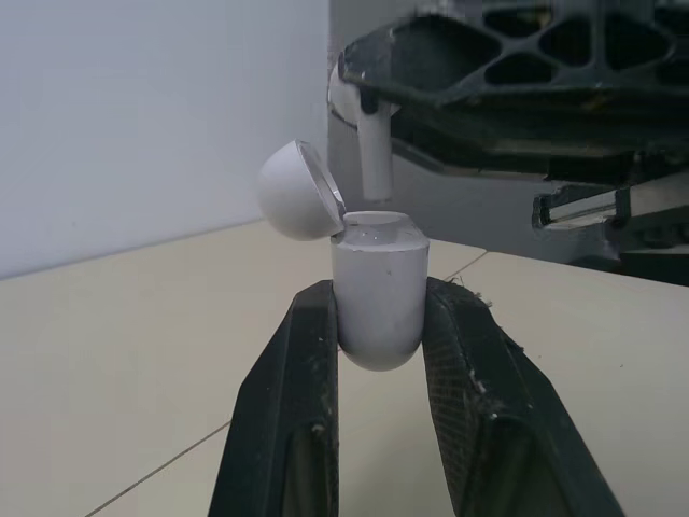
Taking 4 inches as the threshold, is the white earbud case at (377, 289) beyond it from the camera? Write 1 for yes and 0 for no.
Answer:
0
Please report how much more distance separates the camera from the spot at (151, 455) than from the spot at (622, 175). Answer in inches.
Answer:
About 5.3 inches
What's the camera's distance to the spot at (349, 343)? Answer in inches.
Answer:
About 3.4 inches
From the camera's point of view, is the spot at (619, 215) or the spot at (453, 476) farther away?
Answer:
The spot at (619, 215)
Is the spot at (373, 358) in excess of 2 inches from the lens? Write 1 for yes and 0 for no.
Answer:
1
